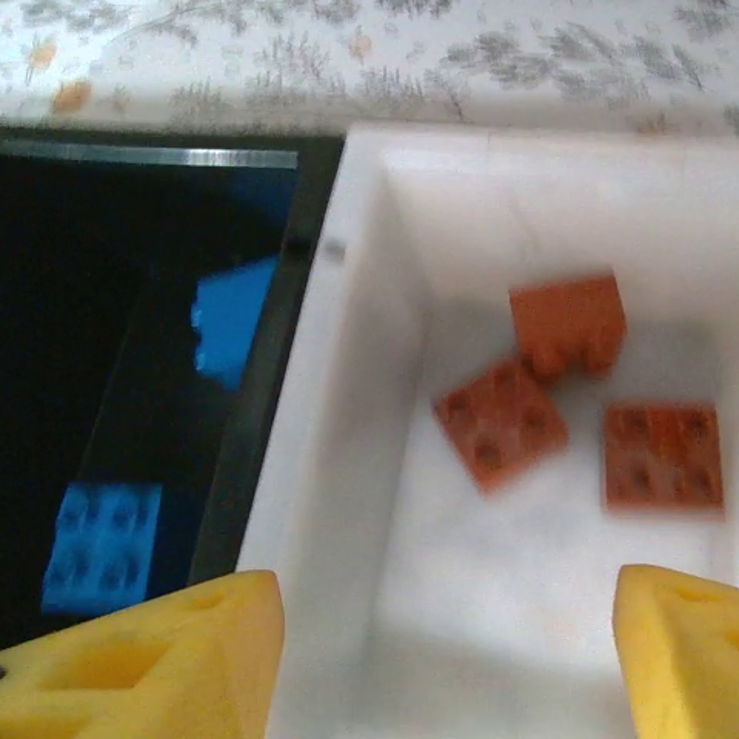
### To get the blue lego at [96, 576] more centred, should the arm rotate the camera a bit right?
No.

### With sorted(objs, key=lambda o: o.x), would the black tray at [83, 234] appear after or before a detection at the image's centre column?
Before.

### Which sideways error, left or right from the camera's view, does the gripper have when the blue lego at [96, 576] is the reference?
Right.

